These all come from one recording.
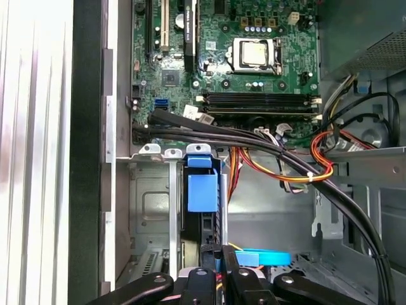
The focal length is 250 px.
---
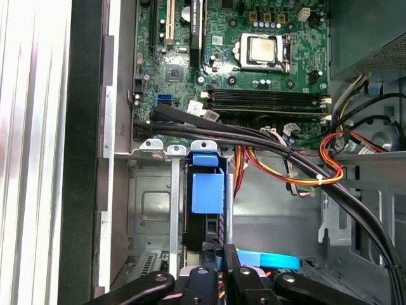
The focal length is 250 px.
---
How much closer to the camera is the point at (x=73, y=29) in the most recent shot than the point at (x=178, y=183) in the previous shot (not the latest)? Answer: 0.038 meters
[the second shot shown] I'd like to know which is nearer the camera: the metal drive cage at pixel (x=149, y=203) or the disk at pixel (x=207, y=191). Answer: the disk
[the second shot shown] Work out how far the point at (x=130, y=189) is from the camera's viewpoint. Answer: 0.311 meters
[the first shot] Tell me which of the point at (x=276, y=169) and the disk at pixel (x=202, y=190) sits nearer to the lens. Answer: the disk at pixel (x=202, y=190)
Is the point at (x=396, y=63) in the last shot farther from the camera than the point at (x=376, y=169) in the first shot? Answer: yes
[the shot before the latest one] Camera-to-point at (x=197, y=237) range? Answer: 0.180 meters
